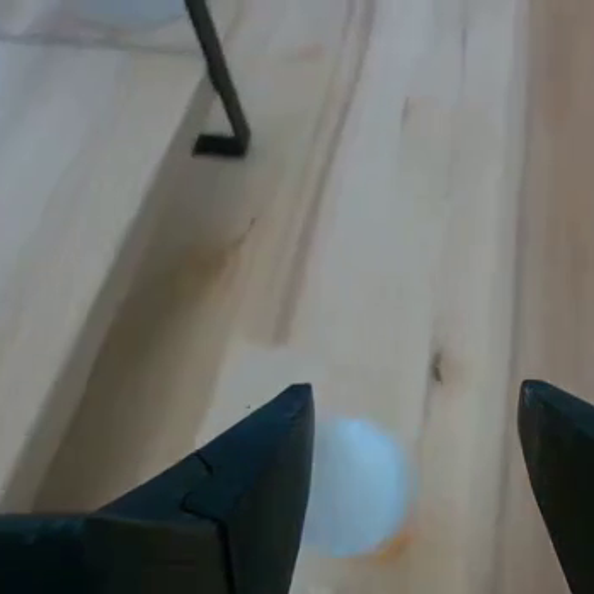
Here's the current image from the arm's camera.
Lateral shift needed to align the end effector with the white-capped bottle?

12 millimeters left.

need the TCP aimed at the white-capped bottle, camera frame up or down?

Down.

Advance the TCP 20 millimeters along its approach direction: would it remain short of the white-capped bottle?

Yes.

